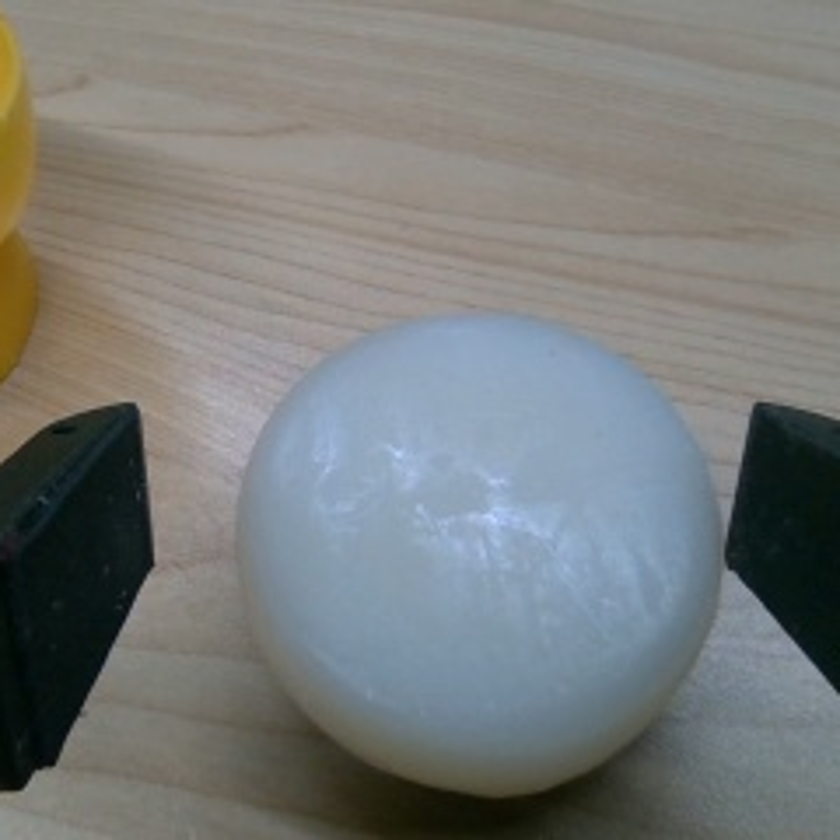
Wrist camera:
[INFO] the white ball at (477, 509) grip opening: 0.06 meters
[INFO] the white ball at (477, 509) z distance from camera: 0.10 meters
